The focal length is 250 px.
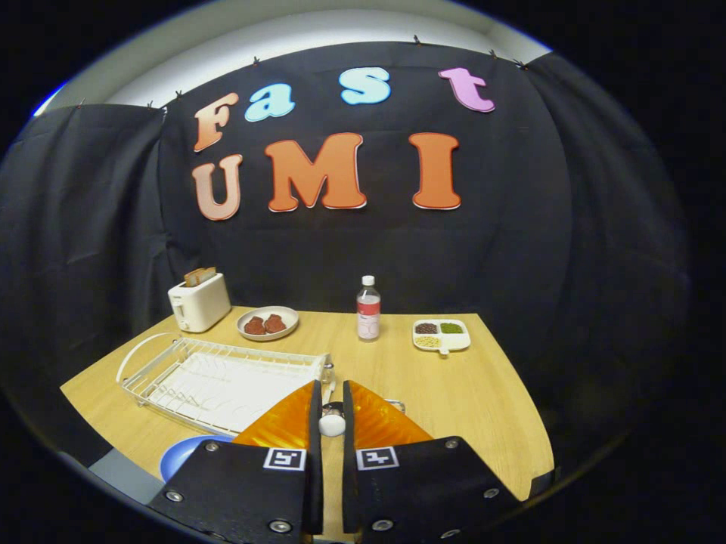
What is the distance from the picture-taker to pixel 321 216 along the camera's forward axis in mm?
766

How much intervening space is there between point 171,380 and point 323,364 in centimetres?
35.9

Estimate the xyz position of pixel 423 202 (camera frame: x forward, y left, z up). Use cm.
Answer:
(70.5, -18.7, 24.0)

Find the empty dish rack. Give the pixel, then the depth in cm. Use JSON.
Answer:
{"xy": [220, 378], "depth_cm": 41.5}

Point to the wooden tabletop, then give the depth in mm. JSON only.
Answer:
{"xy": [444, 385], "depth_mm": 419}

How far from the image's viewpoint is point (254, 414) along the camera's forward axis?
332 mm

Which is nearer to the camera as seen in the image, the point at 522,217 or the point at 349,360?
the point at 349,360

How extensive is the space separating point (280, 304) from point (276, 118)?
801 mm

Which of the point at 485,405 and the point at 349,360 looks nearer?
the point at 485,405

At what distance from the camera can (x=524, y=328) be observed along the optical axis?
76.4cm

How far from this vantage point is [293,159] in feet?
2.351

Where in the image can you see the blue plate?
(183,452)

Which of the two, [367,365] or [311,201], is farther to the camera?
[311,201]

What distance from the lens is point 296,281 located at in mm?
847

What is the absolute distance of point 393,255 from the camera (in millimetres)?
767

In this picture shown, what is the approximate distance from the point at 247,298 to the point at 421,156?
86.1 cm

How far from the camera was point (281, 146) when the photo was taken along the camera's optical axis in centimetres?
70.8

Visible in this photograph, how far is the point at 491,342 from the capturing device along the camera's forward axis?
21.52 inches

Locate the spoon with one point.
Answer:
(330, 422)

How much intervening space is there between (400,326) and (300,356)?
1.042ft

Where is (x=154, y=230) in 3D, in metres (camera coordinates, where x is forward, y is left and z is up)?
(0.810, 0.924, 0.235)
